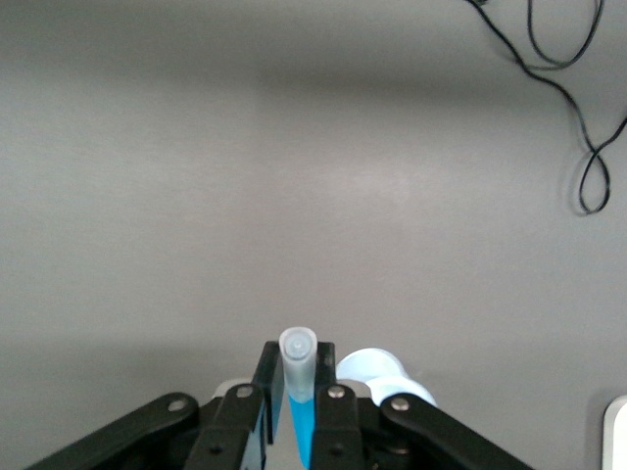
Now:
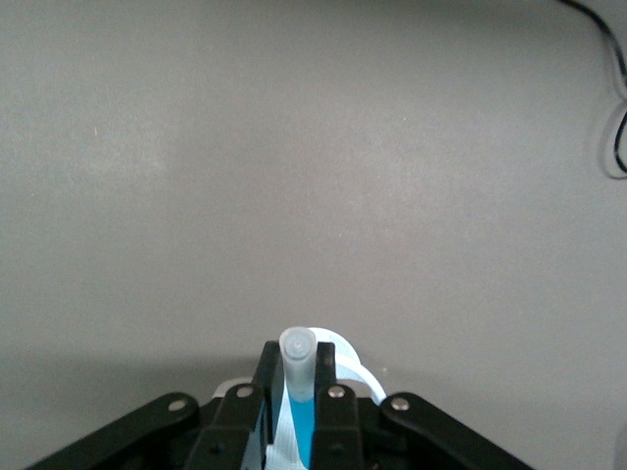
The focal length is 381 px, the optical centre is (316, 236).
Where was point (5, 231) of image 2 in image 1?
[135, 297]
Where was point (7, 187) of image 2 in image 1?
[131, 264]
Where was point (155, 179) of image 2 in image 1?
[239, 248]
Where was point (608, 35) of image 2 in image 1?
[572, 101]
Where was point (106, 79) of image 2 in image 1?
[193, 174]
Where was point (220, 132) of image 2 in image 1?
[284, 207]
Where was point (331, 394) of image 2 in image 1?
on the gripper
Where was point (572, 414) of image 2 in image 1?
[553, 389]
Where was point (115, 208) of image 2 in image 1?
[212, 272]
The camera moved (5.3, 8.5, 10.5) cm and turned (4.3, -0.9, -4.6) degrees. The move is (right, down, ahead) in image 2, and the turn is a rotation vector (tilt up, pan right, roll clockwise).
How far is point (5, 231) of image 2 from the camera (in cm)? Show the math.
Same point in image 1: (135, 297)
Lens distortion: small
Corrected for the turn = (135, 297) rotated by (-4.3, 0.9, 4.6) degrees = (134, 311)
Shift in x = 134 - 5 = 129 px
Pixels from centre = 134 - 316 = -182 px
Depth = (focal length × move right - pixels from centre × move ahead) / shift = (381 × 5.3 - (-182) × 10.5) / 129 = (2019.3 - (-1911)) / 129 = 3930.3 / 129 = 30.5 cm
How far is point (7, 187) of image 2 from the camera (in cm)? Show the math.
Same point in image 1: (131, 264)
Lens distortion: small
Corrected for the turn = (131, 264) rotated by (-4.3, 0.9, 4.6) degrees = (134, 278)
Shift in x = 134 - 7 = 127 px
Pixels from centre = 134 - 316 = -182 px
Depth = (focal length × move right - pixels from centre × move ahead) / shift = (381 × 5.3 - (-182) × 10.5) / 127 = (2019.3 - (-1911)) / 127 = 3930.3 / 127 = 30.9 cm
